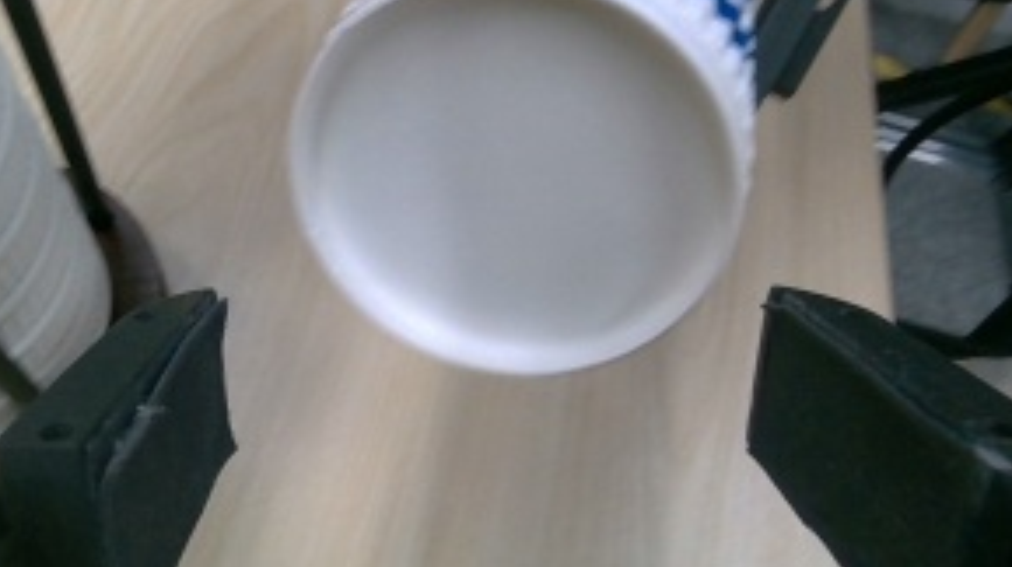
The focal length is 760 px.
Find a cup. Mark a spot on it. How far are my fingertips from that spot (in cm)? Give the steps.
Where the fingertips would meet: pixel (482, 337), depth ≈ 11.4 cm
Cup: pixel (523, 131), depth ≈ 9.2 cm
Forward = object depth − fingertip depth = 9.2 − 11.4 = -2.2 cm
Right of the fingertips ≈ 0.3 cm
Down from the fingertips ≈ -2.6 cm
Total distance = √(forward² + right² + down²) = √((-2.2)² + 0.3² + (-2.6)²) = 3.4 cm
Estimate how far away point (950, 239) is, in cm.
113.6
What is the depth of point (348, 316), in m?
0.235
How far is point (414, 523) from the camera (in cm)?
20.7
